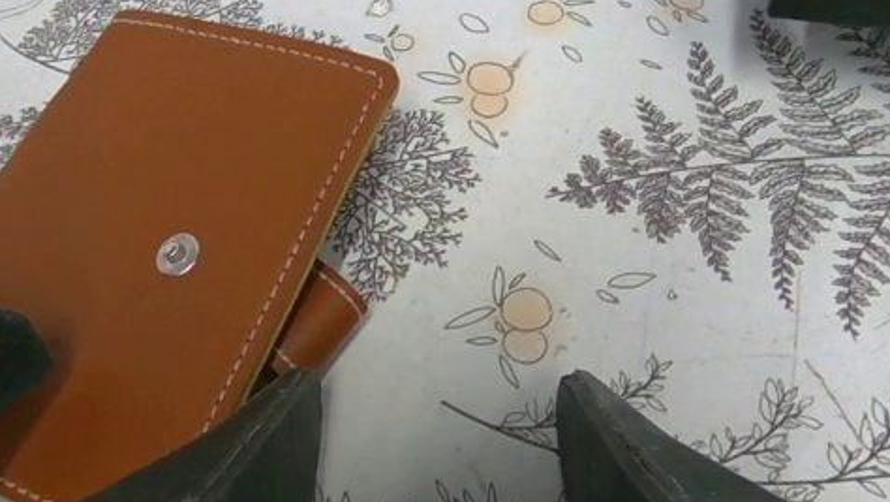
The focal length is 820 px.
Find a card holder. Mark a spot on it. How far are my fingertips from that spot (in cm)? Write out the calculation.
Where the fingertips would meet: pixel (437, 391), depth: about 14.9 cm
Card holder: pixel (143, 230), depth: about 15.7 cm
Ahead = object depth - fingertip depth = 15.7 - 14.9 = 0.8 cm
Right of the fingertips: about -5.7 cm
Down from the fingertips: about -3.0 cm
Total distance = sqrt(ahead^2 + right^2 + down^2) = sqrt(0.8^2 + (-5.7)^2 + (-3.0)^2) = 6.5 cm
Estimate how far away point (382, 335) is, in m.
0.163
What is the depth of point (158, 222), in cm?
15.7
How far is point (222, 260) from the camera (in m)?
0.151
